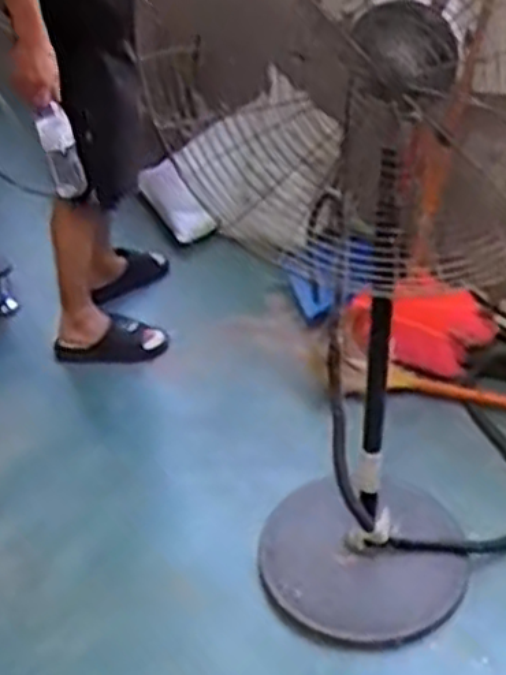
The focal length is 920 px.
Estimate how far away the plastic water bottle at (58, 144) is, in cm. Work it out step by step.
Endpoints: (49, 104), (77, 200)
Actual span ≈ 20.0 cm
Apparent span = √((77 - 49)² + (200 - 104)²) = 100 px
Distance from the camera = focal length × actual span / apparent span = 920 × 20.0 / 100 = 184.0 cm
